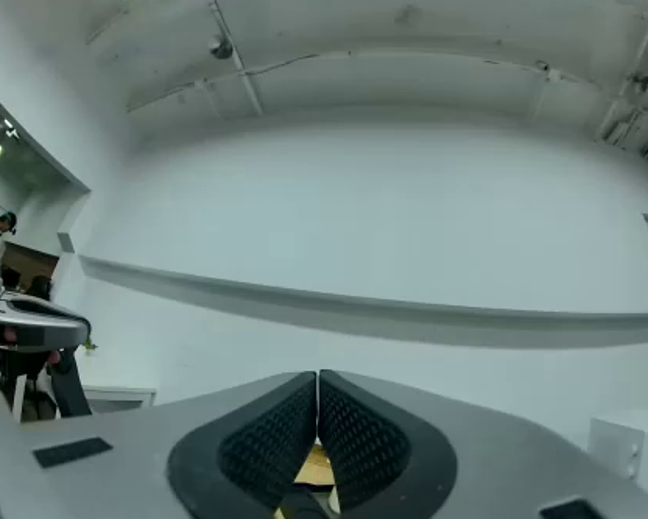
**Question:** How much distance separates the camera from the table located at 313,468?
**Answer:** Approximately 0.78 m

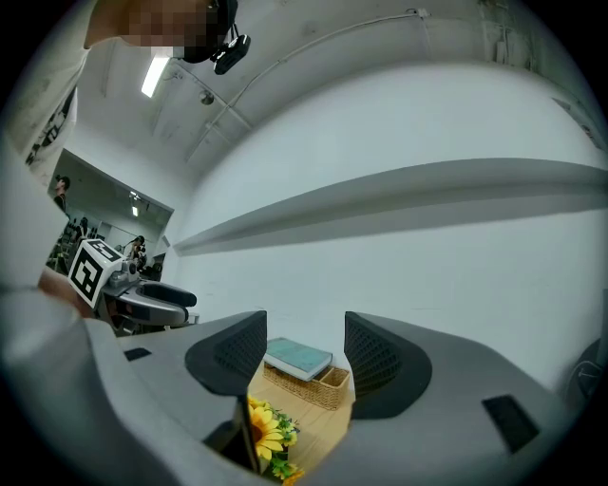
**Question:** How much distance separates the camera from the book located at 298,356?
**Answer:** Approximately 0.42 m

